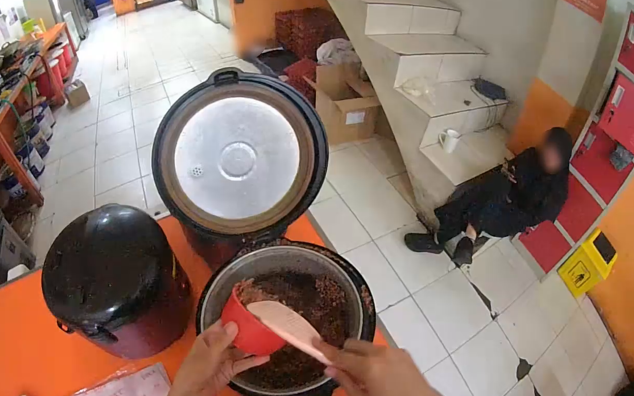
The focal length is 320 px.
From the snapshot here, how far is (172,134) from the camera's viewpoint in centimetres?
41.5

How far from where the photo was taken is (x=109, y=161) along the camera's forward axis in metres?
2.202

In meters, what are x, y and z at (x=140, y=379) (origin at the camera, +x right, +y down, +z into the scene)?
(-0.352, 0.368, 0.495)

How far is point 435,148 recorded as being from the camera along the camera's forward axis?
1.758 meters

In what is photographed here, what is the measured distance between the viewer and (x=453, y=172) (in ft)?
5.710

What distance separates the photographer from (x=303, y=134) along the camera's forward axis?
48.4cm

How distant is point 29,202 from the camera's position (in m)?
1.603

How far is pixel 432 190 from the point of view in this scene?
1.778m

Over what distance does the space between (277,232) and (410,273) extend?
130.2 cm

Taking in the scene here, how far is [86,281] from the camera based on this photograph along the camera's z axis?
413 millimetres

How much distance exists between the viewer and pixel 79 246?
0.442 meters

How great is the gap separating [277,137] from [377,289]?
1.278 m

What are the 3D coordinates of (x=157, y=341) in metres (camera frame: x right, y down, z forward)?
(-0.288, 0.260, 0.484)

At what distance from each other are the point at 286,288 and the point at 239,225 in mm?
145

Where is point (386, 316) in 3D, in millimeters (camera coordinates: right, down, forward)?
(365, 581, 1499)
